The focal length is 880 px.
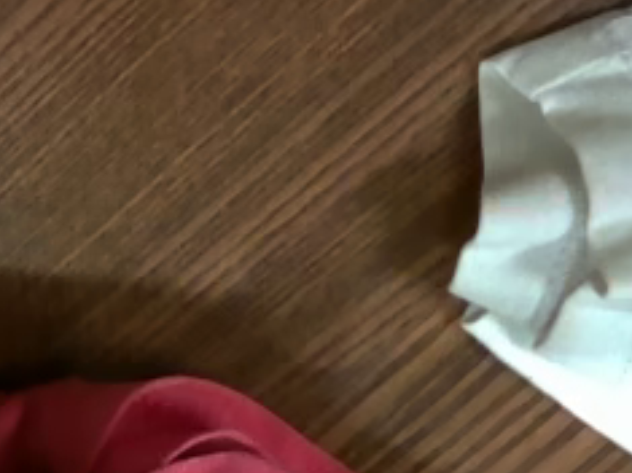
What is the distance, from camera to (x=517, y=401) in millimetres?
161

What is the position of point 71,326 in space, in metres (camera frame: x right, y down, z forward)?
(-0.044, 0.016, 0.155)

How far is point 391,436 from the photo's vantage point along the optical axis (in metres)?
0.161

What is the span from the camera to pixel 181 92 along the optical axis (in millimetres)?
149

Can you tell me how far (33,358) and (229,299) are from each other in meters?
0.037

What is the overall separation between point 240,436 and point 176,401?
0.012 metres

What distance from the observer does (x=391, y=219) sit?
15.5 centimetres

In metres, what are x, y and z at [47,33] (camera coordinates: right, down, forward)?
(-0.044, -0.033, 0.147)

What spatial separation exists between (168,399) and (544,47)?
0.275 ft

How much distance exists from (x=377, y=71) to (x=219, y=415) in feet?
0.208

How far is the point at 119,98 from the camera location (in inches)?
5.87

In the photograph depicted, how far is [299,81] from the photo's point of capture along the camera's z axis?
15.0cm

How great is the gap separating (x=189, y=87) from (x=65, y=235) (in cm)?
3.3

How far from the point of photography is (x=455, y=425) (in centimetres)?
16.1

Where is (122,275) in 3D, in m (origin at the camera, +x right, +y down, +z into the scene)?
(-0.034, 0.007, 0.154)

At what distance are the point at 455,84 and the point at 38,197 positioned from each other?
7.4 centimetres

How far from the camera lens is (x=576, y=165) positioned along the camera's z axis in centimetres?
13.7

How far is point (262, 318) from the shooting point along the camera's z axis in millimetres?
156
